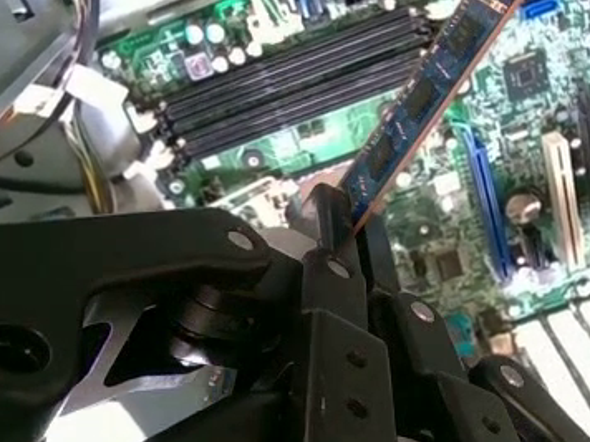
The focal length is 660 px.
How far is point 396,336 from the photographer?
11.3 centimetres

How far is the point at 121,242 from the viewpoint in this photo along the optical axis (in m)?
0.095

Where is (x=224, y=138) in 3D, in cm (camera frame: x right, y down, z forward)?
(-3.6, -4.2, 33.7)

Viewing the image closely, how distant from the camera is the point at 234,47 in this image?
316 mm

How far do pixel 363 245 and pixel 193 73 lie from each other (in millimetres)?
202

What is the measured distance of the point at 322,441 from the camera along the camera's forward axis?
72mm

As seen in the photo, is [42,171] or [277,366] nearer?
[277,366]

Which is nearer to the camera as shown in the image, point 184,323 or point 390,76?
point 184,323

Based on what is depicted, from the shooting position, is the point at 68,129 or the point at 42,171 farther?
the point at 42,171

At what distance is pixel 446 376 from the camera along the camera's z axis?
3.83 inches

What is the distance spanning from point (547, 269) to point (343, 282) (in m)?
0.312

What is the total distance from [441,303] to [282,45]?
18.7cm

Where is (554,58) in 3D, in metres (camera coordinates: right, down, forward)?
(0.131, -0.082, 0.331)

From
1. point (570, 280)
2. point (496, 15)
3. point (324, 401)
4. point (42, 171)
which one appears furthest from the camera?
point (570, 280)

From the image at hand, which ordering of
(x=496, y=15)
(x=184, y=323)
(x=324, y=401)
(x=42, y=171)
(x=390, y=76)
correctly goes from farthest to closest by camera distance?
(x=42, y=171)
(x=390, y=76)
(x=496, y=15)
(x=184, y=323)
(x=324, y=401)

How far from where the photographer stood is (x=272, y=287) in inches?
4.42

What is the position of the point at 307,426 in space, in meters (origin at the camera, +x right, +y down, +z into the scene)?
(0.001, 0.024, 0.074)

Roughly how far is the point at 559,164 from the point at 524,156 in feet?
0.065

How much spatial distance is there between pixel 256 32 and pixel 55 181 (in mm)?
142

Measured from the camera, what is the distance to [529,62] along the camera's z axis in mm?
330

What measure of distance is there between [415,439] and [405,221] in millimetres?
285

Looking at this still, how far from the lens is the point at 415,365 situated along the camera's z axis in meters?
0.104

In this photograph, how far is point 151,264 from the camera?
94 mm
